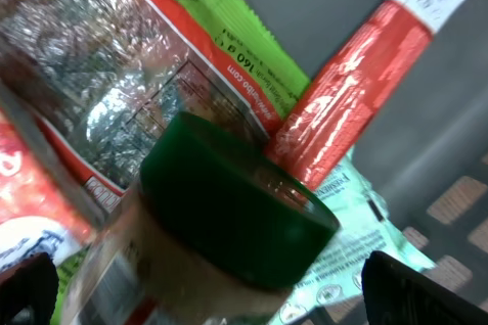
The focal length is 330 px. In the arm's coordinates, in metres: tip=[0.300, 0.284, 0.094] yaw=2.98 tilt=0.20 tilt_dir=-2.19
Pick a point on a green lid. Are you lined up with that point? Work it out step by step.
Green lid: at (232, 206)
Spot straight below the gripper: (208, 270)
Offset right in the image ≈ 0.005 m
Offset up in the image ≈ 0.023 m
Image right, in the arm's axes = (cos(yaw), sin(yaw)) = (cos(2.98), sin(2.98)) = (-0.987, 0.161)
Image up, in the arm's axes = (-sin(yaw), cos(yaw)) = (-0.161, -0.987)
Move = offset right × image right + offset up × image up = 0.005 × (-0.987, 0.161) + 0.023 × (-0.161, -0.987) = (-0.009, -0.022) m
New position = tip + move = (0.300, 0.284) + (-0.009, -0.022) = (0.291, 0.262) m
Length of the move = √((-0.009)² + (-0.022)²) = 0.024 m
Lined up (within 0.02 m)? 0.024 ≥ 0.02, so no
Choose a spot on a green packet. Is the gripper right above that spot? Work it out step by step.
Green packet: at (216, 7)
Spot straight below the gripper: (208, 270)
Offset right in the image ≈ 0.008 m
Offset up in the image ≈ 0.079 m
Image right, in the arm's axes = (cos(yaw), sin(yaw)) = (cos(2.98), sin(2.98)) = (-0.987, 0.161)
Image up, in the arm's axes = (-sin(yaw), cos(yaw)) = (-0.161, -0.987)
Move = offset right × image right + offset up × image up = 0.008 × (-0.987, 0.161) + 0.079 × (-0.161, -0.987) = (-0.021, -0.077) m
New position = tip + move = (0.300, 0.284) + (-0.021, -0.077) = (0.279, 0.207) m
Length of the move = √((-0.021)² + (-0.077)²) = 0.080 m
Lined up (within 0.02 m)? 0.080 ≥ 0.02, so no
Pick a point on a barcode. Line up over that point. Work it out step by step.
Barcode: at (116, 295)
Spot straight below the gripper: (208, 270)
Offset right in the image ≈ -0.025 m
Offset up in the image ≈ -0.003 m
Image right, in the arm's axes = (cos(yaw), sin(yaw)) = (cos(2.98), sin(2.98)) = (-0.987, 0.161)
Image up, in the arm's axes = (-sin(yaw), cos(yaw)) = (-0.161, -0.987)
Move = offset right × image right + offset up × image up = -0.025 × (-0.987, 0.161) + (-0.003) × (-0.161, -0.987) = (0.025, -0.001) m
New position = tip + move = (0.300, 0.284) + (0.025, -0.001) = (0.325, 0.283) m
Length of the move = √(0.025² + (-0.001)²) = 0.025 m
Lined up already (within 0.02 m)? 0.025 ≥ 0.02, so no
